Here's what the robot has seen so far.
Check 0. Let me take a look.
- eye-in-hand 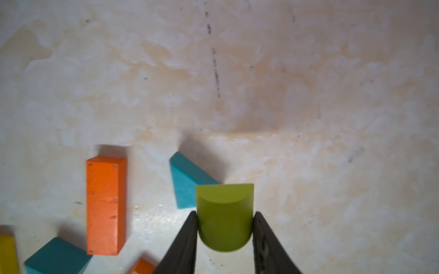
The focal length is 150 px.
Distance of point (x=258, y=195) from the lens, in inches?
6.5
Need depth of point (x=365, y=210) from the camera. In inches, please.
6.9
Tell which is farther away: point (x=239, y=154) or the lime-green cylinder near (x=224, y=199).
point (x=239, y=154)
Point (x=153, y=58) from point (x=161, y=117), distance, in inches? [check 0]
2.0
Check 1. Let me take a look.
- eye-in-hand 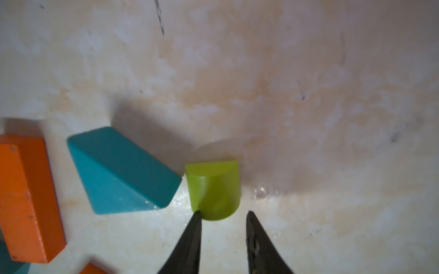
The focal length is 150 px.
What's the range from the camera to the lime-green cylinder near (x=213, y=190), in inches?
3.5
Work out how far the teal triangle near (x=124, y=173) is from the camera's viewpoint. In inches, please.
3.3
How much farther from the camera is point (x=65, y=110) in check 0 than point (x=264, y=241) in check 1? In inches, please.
2.9
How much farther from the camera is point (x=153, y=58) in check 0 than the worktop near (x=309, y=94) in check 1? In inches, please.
2.0
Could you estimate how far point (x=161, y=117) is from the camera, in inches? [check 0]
5.9
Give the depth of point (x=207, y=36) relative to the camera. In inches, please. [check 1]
3.5
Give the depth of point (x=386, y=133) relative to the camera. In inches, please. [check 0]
6.6
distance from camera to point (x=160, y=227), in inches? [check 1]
4.7
